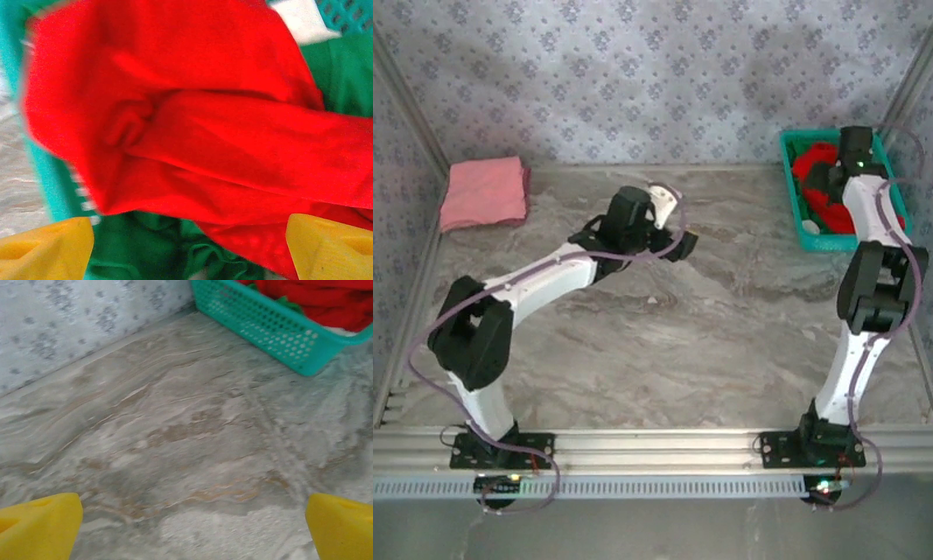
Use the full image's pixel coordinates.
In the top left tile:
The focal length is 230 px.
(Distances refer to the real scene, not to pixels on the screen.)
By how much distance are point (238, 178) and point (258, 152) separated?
1.9cm

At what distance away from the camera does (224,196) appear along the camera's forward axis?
0.140 metres

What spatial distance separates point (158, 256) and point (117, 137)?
8.7cm

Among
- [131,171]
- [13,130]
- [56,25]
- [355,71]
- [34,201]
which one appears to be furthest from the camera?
[13,130]

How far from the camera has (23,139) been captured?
0.272 m

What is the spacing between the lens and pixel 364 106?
0.160m

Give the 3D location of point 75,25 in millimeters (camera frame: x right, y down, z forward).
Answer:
(-57, -59, 115)

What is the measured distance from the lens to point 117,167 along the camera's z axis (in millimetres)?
140

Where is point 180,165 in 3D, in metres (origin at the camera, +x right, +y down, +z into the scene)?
(-0.004, 0.015, 0.136)

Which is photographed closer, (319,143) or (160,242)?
(319,143)

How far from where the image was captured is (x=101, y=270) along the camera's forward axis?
12.8 cm

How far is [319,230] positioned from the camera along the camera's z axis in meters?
0.074

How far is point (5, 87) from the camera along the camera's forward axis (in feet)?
0.944

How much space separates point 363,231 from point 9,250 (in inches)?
4.42

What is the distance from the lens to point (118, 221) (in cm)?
15.1

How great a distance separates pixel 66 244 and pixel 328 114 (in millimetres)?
144

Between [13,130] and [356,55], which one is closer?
[356,55]
